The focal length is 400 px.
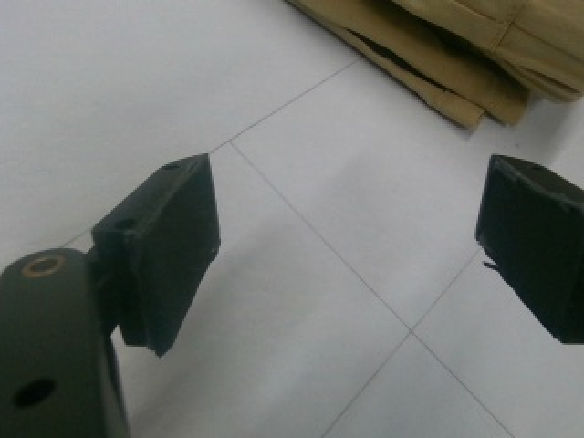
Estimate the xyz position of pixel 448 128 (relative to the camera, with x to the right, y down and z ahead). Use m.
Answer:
(0.067, -0.039, 0.165)

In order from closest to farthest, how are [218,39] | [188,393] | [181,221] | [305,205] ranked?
[181,221], [188,393], [305,205], [218,39]

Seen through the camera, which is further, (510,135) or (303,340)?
(510,135)

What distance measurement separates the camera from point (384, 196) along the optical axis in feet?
0.483

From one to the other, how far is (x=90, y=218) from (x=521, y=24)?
16.2 centimetres

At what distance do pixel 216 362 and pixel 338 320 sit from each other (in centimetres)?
3.9

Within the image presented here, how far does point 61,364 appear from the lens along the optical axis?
0.055 metres

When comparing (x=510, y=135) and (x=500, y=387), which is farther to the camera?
(x=510, y=135)

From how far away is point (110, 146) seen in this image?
0.140 metres

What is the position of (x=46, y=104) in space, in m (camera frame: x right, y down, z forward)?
(-0.084, -0.039, 0.143)

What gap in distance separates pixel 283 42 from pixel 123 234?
128 millimetres

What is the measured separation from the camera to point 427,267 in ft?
0.454

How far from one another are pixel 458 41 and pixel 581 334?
13.9 centimetres

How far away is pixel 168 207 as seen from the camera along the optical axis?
0.083m

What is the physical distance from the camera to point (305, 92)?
0.529ft

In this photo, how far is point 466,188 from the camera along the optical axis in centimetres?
15.4

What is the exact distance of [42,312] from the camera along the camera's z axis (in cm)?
6.4

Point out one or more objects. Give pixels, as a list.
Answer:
- folded garment (484, 55)
